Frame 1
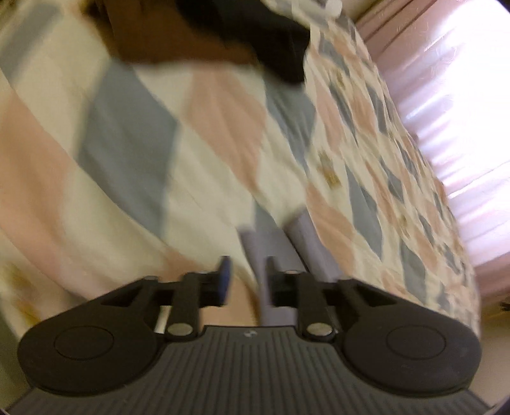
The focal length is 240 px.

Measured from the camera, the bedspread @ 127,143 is 22.2 centimeters away.
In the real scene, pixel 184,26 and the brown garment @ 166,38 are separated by 2.9 centimeters, point to point.
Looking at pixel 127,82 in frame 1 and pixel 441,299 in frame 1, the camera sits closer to pixel 127,82 in frame 1.
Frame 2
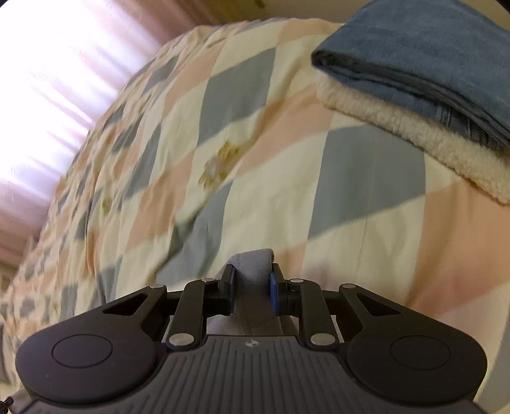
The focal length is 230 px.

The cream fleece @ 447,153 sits 18.0 centimeters from the camera.
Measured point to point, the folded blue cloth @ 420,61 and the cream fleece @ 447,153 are 9.8 centimeters apart.
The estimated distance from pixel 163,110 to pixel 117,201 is 23.6 centimeters.
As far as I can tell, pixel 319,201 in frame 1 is 40.4 centimeters from the camera.
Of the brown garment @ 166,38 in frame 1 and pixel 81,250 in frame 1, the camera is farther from the brown garment @ 166,38 in frame 1.
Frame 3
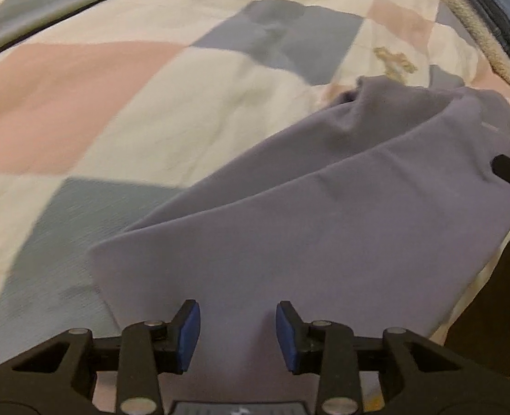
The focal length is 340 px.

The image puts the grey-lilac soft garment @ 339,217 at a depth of 19.4 centimeters.
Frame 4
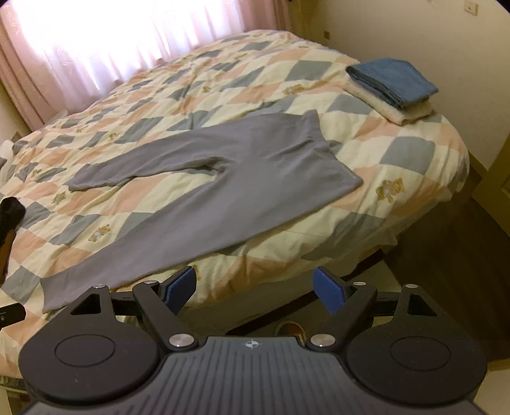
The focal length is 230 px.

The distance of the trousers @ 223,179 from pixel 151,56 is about 182.8 centimeters.
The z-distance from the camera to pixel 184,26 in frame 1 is 22.8 centimeters.
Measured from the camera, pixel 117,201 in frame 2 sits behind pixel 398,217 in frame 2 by 29.3 centimeters.
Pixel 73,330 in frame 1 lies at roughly 4.7 centimeters from the camera.
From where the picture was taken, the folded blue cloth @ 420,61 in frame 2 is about 14.1 centimeters away.
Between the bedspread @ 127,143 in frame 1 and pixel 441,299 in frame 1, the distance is 94.2 centimeters.
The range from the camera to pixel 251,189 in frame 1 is 30.4 centimeters.
